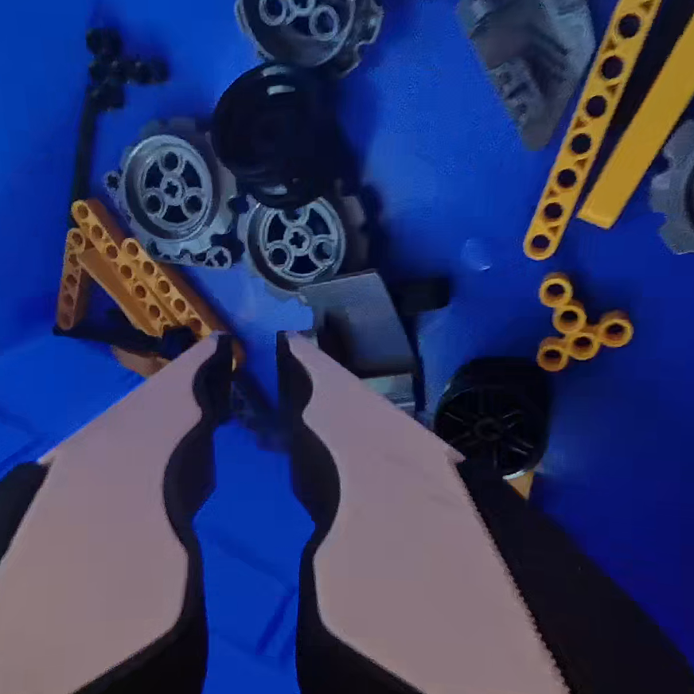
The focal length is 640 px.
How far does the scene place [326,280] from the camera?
0.180 m

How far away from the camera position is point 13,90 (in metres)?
0.175

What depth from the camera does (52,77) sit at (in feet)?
0.607

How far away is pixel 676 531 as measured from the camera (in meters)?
0.194

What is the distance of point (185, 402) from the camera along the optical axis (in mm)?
106

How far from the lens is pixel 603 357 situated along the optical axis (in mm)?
184
